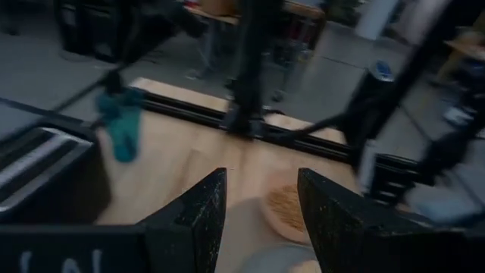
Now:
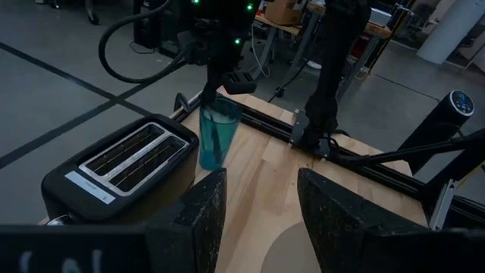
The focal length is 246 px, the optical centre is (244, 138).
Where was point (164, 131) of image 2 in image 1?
[57, 133]
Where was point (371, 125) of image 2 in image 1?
[320, 104]
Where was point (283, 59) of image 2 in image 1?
[229, 51]
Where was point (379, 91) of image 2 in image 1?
[324, 71]
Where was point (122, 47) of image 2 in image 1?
[48, 57]
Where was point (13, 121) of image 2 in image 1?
out of view
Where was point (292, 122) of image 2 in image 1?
[225, 109]
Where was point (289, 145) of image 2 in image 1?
[221, 131]
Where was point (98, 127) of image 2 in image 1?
hidden
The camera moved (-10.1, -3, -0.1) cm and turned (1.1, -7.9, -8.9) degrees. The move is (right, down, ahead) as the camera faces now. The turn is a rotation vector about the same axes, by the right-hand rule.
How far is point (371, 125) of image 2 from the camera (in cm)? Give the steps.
In image 1: (320, 104)
Lens distortion: small
Without the rotation = (320, 104) rotated by (-1.1, 7.9, 8.9) degrees = (363, 123)
Shift in x = 363 - 371 = -8 px, too small to triangulate
Estimated depth ≈ 281.8 cm
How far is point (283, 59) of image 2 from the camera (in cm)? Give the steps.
In image 1: (229, 51)
Lens distortion: small
Without the rotation = (229, 51) rotated by (-1.1, 7.9, 8.9) degrees = (276, 57)
Shift in x = 276 - 283 = -7 px, too small to triangulate
Estimated depth ≈ 362.1 cm
